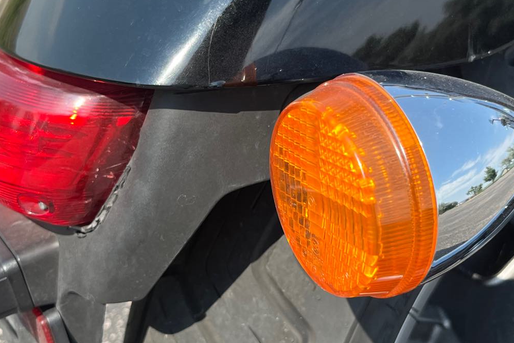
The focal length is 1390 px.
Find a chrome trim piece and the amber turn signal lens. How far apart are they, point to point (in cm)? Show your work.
Chrome trim piece: pixel (471, 155), depth ~ 56.3 cm
Amber turn signal lens: pixel (353, 189), depth ~ 55.6 cm
Offset across the image ~ 5.0 cm
Depth offset = 56.3 - 55.6 = 0.7 cm
Distance = sqrt(offset across the image**2 + depth offset**2) = sqrt(5.0**2 + 0.7**2) = 5.0 cm
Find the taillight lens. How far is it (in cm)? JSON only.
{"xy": [38, 133], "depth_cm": 63.5}
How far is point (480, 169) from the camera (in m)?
0.565
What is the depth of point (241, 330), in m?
0.695
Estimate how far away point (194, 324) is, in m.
0.722
